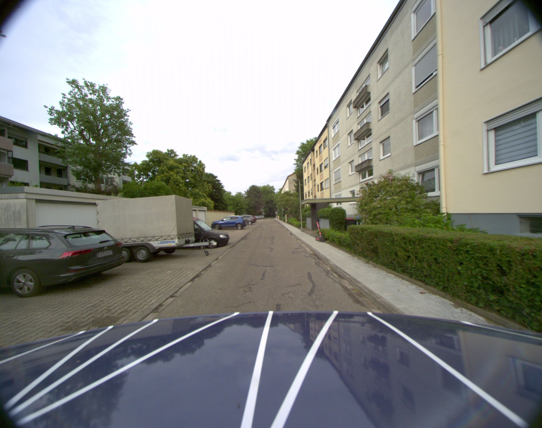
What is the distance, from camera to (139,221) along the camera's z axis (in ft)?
23.7

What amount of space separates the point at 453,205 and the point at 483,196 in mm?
902

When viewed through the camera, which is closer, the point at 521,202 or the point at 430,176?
the point at 521,202

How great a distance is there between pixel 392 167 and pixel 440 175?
20.7ft

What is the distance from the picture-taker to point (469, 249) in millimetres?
2837

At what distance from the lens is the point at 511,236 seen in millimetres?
4536

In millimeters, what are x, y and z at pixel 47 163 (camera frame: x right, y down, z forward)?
(-29855, -6728, 25646)

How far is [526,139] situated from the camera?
4366mm

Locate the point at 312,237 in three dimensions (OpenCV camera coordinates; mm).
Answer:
(2758, 1607, 12904)

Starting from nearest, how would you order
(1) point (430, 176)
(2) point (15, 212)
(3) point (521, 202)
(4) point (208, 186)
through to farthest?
(3) point (521, 202), (2) point (15, 212), (1) point (430, 176), (4) point (208, 186)

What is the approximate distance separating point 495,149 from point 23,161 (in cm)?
4156

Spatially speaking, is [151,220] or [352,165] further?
[352,165]

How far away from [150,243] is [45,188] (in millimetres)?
33265

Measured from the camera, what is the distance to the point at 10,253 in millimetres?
4560

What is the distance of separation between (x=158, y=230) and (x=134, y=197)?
20598 millimetres

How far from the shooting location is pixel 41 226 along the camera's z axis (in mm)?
6867

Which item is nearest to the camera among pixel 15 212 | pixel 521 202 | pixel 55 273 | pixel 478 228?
pixel 55 273

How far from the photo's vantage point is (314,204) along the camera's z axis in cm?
1411

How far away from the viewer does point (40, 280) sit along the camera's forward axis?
4.01m

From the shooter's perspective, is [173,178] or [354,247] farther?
[173,178]

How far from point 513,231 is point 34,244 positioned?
36.3ft

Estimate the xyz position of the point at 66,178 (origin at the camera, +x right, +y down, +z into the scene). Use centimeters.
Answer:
(-2988, -519, 2811)

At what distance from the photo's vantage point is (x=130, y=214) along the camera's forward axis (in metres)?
7.25
